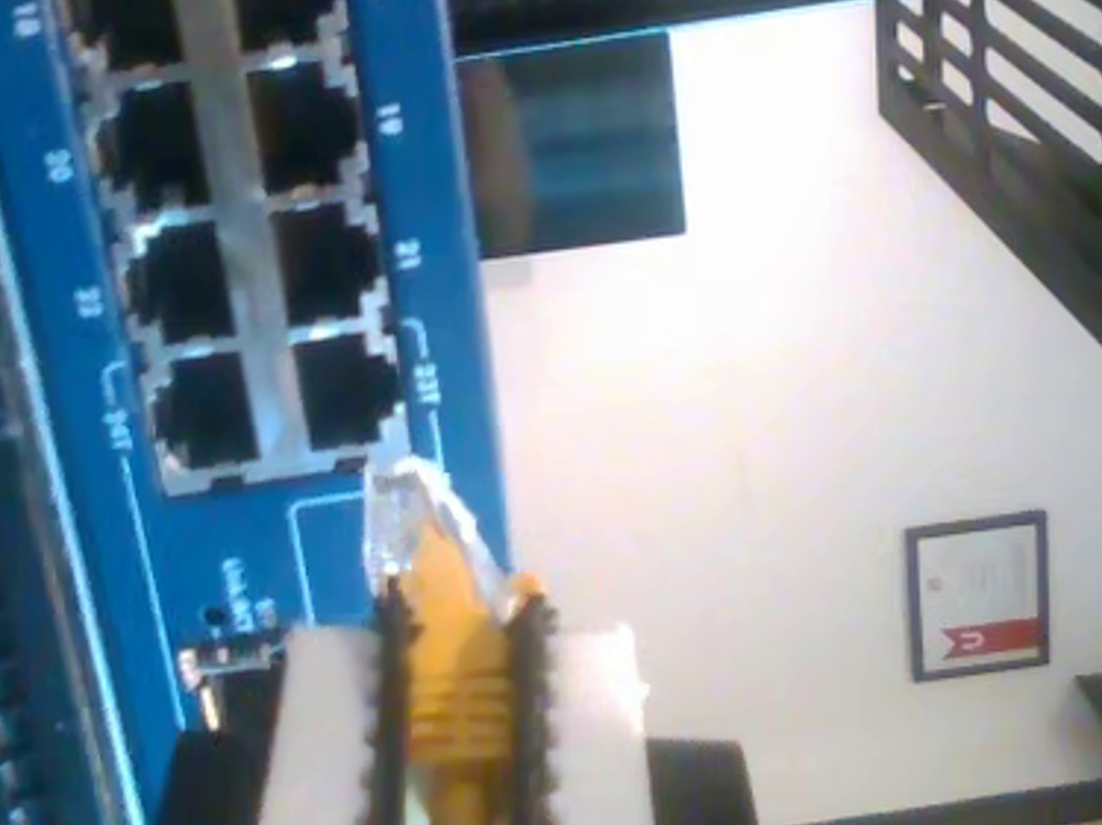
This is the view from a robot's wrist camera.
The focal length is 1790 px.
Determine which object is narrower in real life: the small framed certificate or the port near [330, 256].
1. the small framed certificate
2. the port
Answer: 2.
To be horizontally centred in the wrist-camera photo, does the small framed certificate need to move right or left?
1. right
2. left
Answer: 2.
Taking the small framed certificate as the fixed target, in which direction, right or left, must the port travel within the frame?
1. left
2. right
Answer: 2.
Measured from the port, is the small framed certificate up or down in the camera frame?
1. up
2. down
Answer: 2.
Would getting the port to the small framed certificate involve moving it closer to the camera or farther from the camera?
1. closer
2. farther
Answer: 2.
